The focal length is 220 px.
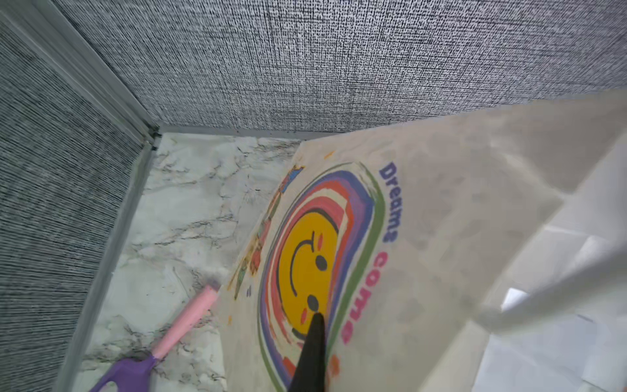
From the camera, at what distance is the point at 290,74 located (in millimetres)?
375

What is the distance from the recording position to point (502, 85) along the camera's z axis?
1.247 ft

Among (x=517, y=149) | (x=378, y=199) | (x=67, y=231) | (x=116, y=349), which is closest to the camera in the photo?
(x=517, y=149)

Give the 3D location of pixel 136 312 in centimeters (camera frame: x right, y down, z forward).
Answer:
(-27.3, 15.2, 31.8)

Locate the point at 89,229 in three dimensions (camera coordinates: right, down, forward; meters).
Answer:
(-0.402, 0.046, 0.376)

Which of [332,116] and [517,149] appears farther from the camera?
[332,116]

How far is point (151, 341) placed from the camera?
306 mm

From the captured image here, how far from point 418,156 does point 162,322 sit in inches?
15.70

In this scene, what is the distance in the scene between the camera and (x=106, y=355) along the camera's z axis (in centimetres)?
29.8

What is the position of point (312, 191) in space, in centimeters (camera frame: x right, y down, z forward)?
(-0.5, -0.5, 11.8)

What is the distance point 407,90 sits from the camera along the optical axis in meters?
0.398

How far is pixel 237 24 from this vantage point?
30.8 centimetres

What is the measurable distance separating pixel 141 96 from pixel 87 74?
75 millimetres

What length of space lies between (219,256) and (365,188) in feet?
1.086

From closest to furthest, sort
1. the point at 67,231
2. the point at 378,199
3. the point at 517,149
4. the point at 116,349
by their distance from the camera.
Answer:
1. the point at 517,149
2. the point at 378,199
3. the point at 116,349
4. the point at 67,231

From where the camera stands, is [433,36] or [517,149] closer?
[517,149]

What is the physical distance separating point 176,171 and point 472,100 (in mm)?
570

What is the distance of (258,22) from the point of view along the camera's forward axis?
0.306 m

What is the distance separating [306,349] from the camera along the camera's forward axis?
0.071 meters

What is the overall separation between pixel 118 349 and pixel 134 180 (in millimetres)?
287

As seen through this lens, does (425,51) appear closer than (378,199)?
No

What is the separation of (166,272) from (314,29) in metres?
0.408

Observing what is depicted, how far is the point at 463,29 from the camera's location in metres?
0.310
